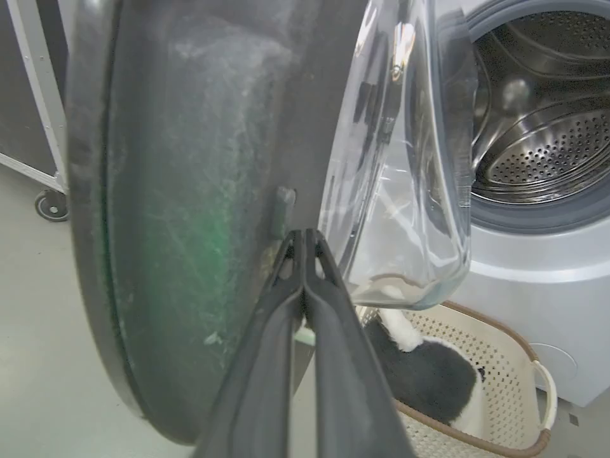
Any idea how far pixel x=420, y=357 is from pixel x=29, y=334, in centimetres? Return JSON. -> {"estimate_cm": 76.1}
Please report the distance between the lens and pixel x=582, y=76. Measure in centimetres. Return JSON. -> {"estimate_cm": 37.0}
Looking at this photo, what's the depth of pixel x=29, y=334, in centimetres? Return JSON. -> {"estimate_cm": 62.5}
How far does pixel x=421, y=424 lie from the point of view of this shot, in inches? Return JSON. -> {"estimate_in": 15.8}
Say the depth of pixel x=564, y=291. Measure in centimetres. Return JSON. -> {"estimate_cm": 46.5}
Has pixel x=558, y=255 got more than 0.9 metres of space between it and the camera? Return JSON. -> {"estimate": false}
